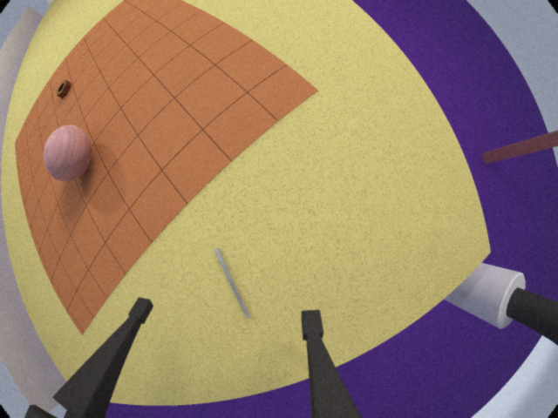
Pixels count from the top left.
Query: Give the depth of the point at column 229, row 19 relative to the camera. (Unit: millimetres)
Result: 177 mm
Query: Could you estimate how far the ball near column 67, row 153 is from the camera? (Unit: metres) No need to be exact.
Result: 0.13 m
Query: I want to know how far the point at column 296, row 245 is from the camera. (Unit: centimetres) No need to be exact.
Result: 17 cm
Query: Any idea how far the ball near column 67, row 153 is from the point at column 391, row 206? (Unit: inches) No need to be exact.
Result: 12 in
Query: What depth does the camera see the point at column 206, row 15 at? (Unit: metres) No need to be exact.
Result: 0.18 m
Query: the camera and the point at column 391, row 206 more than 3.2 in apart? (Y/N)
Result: Y
